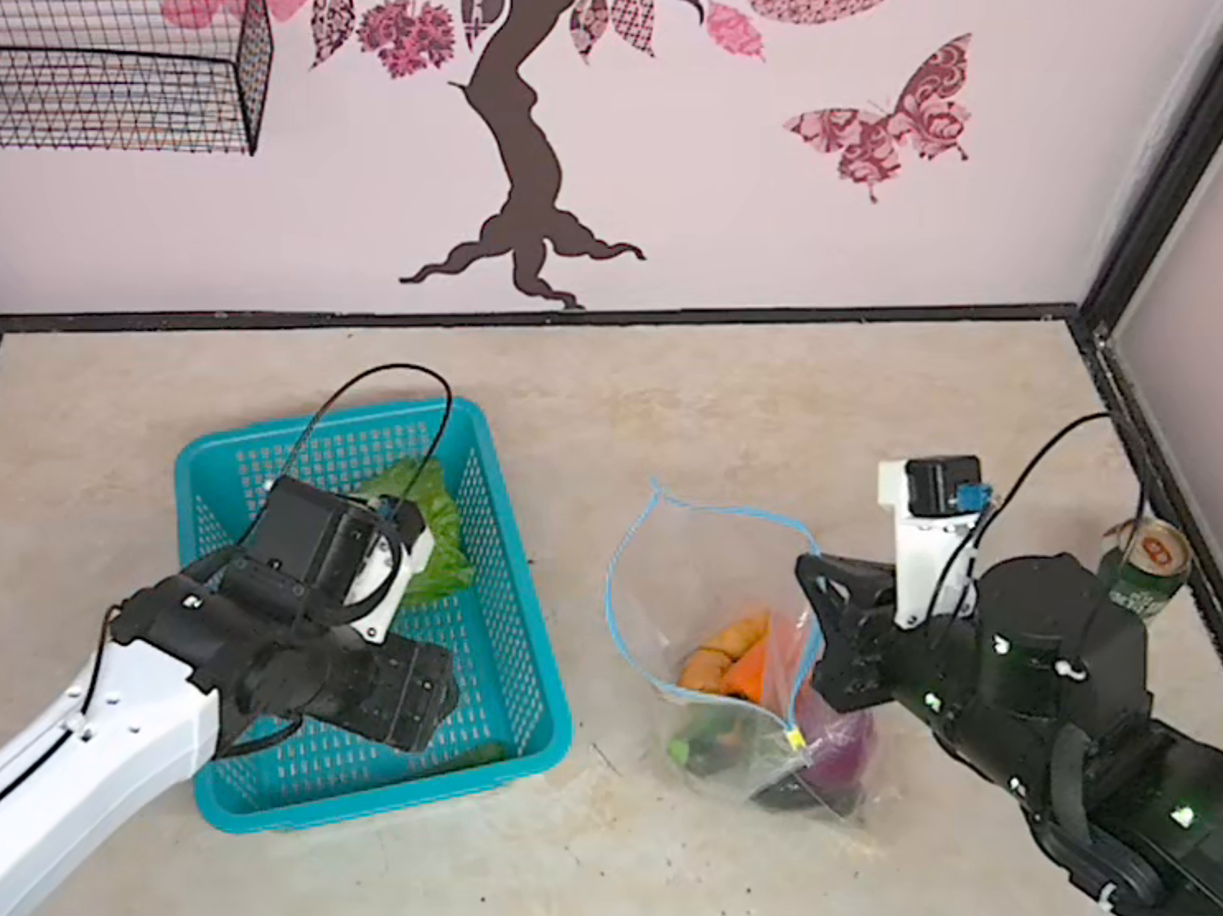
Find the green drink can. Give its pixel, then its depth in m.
(1149, 560), 0.921 m
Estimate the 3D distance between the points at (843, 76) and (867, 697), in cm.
63.1
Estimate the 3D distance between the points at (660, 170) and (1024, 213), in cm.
37.5
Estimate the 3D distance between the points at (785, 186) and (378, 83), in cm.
40.7
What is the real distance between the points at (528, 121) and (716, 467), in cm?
36.8
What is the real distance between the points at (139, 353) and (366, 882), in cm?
60.3
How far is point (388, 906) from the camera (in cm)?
87.5
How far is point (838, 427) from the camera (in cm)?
115.6
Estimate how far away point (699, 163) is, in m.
1.158
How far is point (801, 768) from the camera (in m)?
0.833
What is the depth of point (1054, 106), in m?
1.121
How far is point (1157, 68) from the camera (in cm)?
108.5
